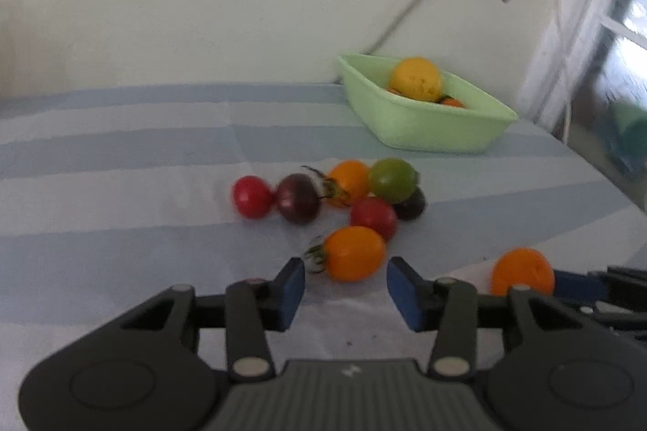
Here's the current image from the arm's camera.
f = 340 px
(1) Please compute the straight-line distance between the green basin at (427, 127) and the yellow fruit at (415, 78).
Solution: about 109 mm
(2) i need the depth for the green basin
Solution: about 298 mm
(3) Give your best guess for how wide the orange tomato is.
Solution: about 30 mm
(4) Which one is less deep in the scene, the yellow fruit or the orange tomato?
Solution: the orange tomato
